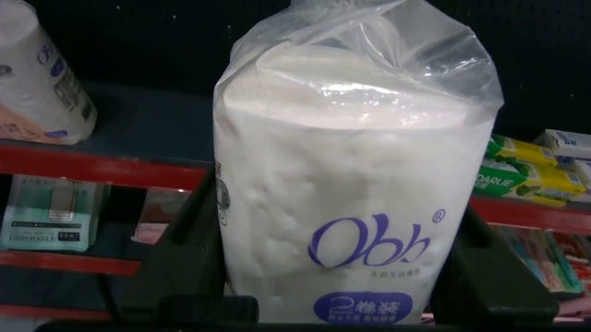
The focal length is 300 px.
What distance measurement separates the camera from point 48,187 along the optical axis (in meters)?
0.67

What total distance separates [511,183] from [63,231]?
32.70 inches

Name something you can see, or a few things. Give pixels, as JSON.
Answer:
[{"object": "bagged roll", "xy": [355, 157]}]

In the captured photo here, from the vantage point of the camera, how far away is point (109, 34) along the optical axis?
0.43 m

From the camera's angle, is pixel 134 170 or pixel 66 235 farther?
pixel 66 235

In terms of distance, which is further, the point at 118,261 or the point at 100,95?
the point at 118,261

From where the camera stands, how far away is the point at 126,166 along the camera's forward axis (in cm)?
39.2

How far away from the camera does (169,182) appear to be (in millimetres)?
403

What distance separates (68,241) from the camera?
0.64 m

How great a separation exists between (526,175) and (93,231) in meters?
0.82

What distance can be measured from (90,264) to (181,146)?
47.5 centimetres

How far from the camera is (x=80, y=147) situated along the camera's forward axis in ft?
1.28

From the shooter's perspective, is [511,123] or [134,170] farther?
[511,123]

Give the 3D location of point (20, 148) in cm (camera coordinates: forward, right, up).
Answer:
(37.9, -34.4, 2.1)

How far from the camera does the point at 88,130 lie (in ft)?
1.30

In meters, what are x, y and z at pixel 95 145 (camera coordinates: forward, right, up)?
(0.395, -0.260, 0.025)

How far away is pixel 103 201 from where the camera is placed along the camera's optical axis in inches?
28.75

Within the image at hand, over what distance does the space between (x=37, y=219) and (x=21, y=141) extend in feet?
1.19
